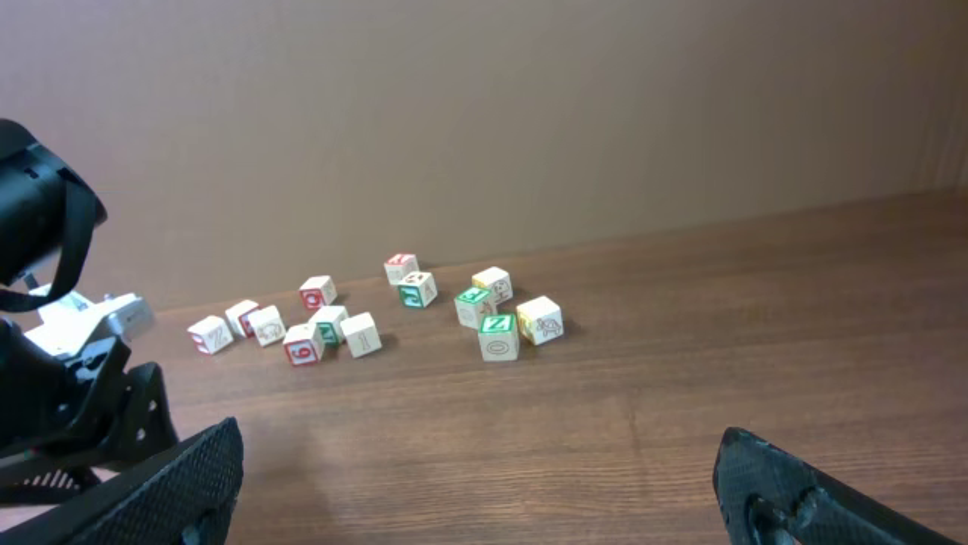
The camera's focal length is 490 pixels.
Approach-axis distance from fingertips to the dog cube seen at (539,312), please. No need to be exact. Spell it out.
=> Three hundred thirteen millimetres.
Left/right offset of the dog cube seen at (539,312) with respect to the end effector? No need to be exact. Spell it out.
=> Right fifty-one millimetres.
